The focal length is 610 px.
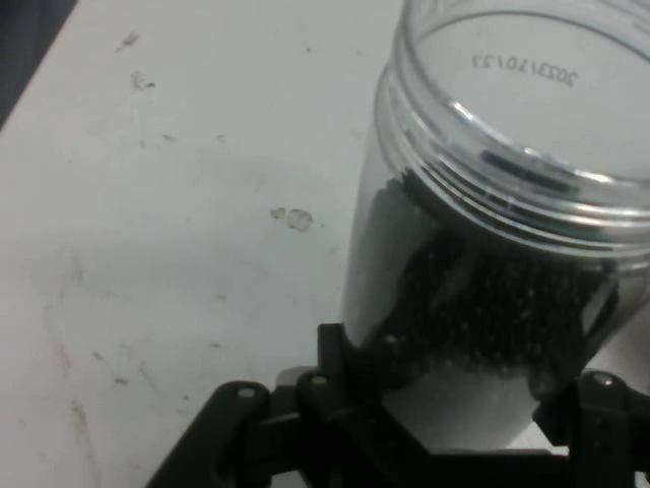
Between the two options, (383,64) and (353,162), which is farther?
(383,64)

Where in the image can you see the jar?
[508,202]

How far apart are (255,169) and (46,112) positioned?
111 millimetres

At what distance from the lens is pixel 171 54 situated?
1.139 feet

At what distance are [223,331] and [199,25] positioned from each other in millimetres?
200

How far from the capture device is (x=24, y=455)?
222 millimetres

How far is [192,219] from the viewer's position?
0.936 feet

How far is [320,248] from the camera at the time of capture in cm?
28.2

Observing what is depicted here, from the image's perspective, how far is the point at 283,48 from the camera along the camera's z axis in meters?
0.36

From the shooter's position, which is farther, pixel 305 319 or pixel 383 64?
pixel 383 64

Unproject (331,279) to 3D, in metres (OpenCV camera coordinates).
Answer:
(0.003, 0.016, 0.273)

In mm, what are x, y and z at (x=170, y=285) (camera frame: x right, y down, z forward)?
(-67, 18, 265)

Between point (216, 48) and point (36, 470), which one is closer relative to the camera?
point (36, 470)

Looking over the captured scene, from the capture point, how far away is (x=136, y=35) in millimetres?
354

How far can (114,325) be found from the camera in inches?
9.95

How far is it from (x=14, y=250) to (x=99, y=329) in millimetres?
56

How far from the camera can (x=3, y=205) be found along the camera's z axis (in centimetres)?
28.0

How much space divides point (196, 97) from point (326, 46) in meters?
0.09
